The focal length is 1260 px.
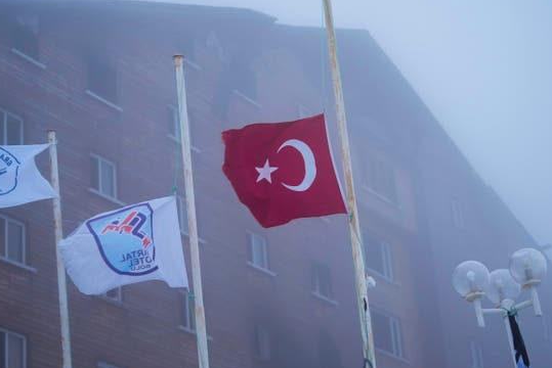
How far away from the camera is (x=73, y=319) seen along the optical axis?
30896mm

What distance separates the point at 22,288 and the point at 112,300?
3184 mm

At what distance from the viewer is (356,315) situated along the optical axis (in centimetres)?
4307

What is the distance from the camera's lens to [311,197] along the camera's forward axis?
54.2 feet

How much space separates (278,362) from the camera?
125 ft

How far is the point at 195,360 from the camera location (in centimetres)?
3452

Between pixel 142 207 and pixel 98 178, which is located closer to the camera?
pixel 142 207

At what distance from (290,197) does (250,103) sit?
2569 cm

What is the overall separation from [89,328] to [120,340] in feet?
3.90

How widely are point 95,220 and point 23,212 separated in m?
10.5

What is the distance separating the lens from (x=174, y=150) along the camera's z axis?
37.4 m

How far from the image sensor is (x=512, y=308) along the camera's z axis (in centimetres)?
1844

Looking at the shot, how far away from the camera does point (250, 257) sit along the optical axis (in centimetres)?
3887

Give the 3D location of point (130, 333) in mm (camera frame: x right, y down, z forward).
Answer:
(-3772, 3892, 32624)

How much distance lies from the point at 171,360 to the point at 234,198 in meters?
7.02

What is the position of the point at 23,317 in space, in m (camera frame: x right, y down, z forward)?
(-5.92, 3.13, 29.45)

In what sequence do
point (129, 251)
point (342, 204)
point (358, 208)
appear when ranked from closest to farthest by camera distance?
point (342, 204), point (129, 251), point (358, 208)

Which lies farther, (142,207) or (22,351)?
(22,351)

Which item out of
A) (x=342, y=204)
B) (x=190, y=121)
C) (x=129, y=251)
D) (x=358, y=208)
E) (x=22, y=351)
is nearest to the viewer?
(x=342, y=204)

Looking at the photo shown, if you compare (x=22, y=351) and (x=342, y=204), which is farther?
(x=22, y=351)

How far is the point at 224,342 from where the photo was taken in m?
36.1

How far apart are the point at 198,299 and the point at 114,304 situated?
1350 centimetres

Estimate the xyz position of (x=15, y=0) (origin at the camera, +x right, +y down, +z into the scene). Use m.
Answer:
(-6.71, -4.75, 32.43)
